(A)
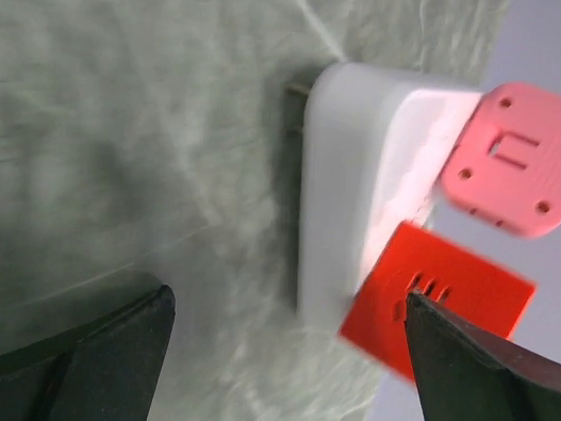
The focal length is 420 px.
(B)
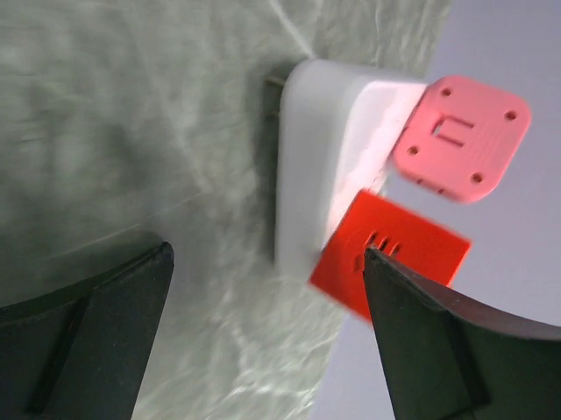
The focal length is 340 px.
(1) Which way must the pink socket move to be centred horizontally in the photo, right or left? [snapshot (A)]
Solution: left
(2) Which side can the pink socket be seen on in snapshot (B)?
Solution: right
